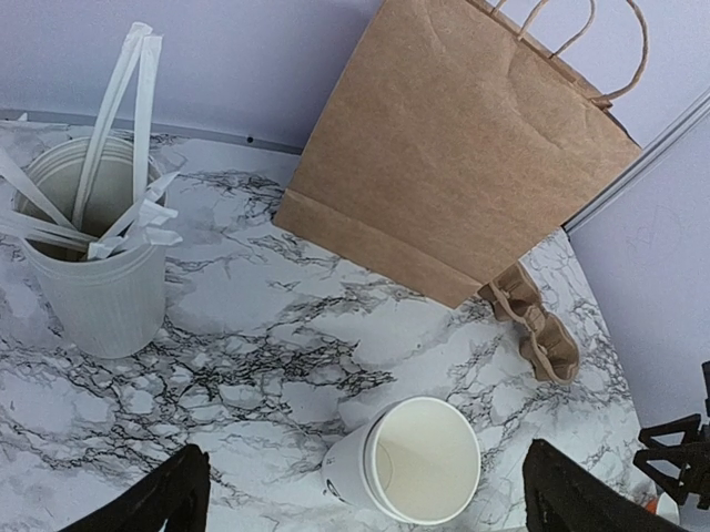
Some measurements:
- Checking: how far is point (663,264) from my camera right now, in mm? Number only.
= 617
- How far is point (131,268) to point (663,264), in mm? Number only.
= 885
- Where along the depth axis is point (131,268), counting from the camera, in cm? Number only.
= 19.2
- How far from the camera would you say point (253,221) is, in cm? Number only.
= 41.7
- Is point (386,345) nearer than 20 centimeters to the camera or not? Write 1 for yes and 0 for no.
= 0
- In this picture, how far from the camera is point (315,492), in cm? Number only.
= 29.3
